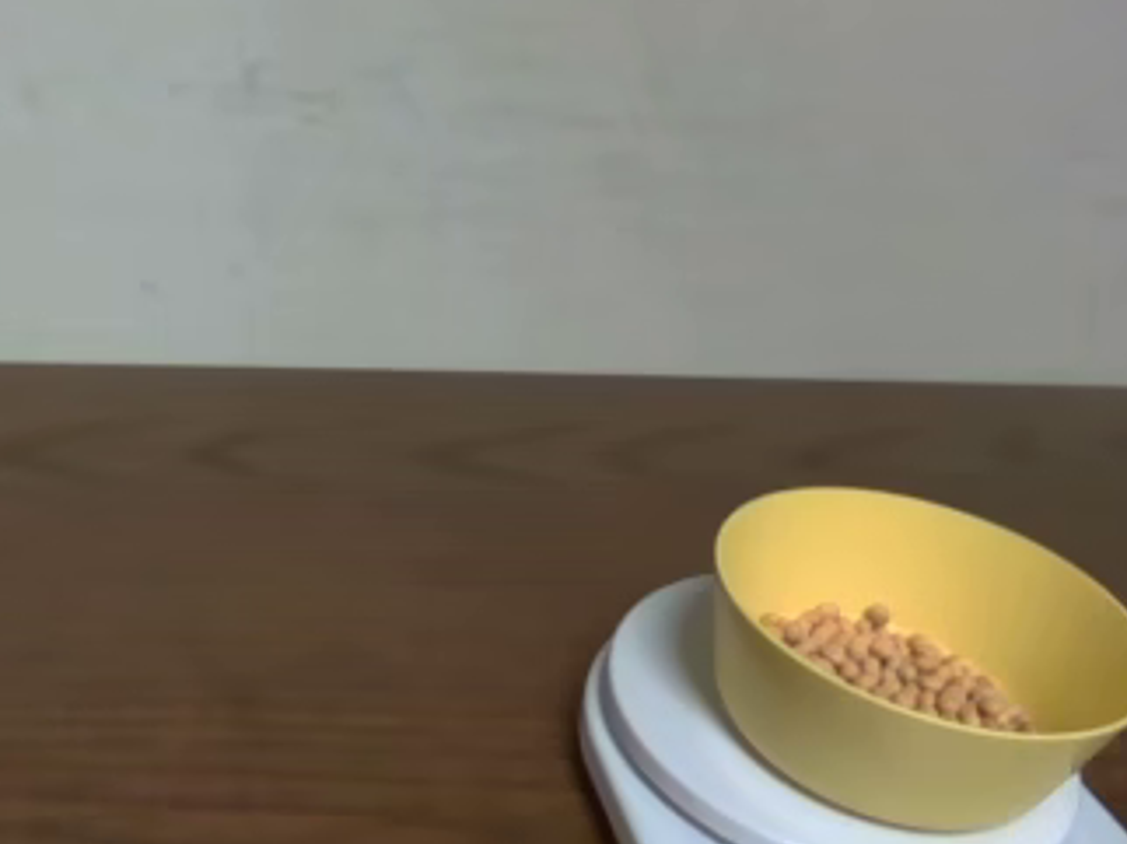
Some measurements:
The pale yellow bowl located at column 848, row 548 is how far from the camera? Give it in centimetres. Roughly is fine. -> 36
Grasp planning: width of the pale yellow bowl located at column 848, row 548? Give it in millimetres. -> 109
